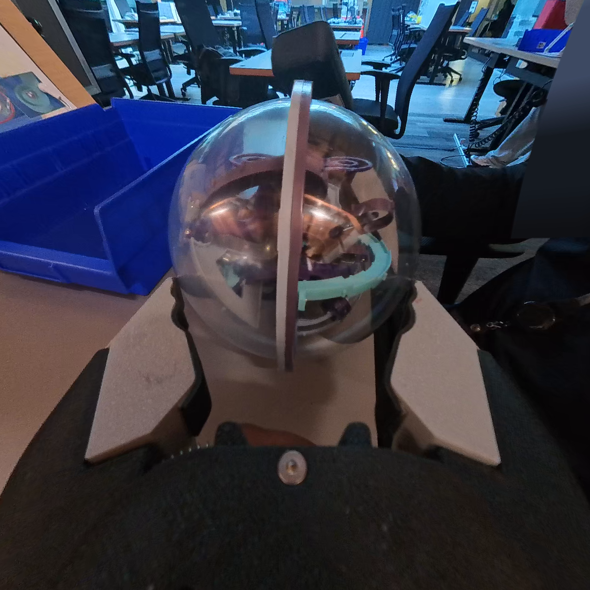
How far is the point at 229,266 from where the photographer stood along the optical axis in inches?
4.08

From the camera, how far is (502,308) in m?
0.282

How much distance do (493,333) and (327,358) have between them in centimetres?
20.1

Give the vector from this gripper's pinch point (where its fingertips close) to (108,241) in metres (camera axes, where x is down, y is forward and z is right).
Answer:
(-0.026, 0.035, -0.141)

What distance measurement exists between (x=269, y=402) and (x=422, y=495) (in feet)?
0.506

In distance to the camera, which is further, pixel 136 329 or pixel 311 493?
pixel 136 329

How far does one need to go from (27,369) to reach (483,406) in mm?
301

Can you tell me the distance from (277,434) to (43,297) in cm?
27.3

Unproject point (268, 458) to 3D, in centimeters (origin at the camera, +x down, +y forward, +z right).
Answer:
(3.4, 5.1, -0.6)

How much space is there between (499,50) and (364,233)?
3.161 m

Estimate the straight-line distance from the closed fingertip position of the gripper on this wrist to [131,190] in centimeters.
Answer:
15.2

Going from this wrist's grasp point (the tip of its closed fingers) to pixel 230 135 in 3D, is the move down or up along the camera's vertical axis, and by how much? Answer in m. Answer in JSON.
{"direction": "up", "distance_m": 0.058}

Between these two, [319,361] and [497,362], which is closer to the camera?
[319,361]

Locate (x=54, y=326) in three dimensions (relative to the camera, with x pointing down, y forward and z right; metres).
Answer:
(0.029, 0.229, -0.223)

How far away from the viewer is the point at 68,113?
1.062ft

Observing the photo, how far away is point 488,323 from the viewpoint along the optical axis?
0.910 feet

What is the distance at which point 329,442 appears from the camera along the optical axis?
17.0 cm

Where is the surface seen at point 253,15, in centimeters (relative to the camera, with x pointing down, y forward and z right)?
(-525.2, 464.6, -78.7)

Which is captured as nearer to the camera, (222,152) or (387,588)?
(387,588)

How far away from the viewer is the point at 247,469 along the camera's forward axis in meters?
0.049

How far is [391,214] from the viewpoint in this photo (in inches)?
4.41

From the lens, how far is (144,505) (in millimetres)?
45

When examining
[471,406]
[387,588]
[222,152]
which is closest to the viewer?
[387,588]

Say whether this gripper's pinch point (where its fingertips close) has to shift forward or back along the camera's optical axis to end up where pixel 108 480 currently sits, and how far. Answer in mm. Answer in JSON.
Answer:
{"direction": "back", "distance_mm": 101}

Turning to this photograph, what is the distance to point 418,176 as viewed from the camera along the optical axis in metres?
0.313

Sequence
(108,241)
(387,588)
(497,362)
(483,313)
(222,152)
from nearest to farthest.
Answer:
(387,588), (222,152), (108,241), (497,362), (483,313)
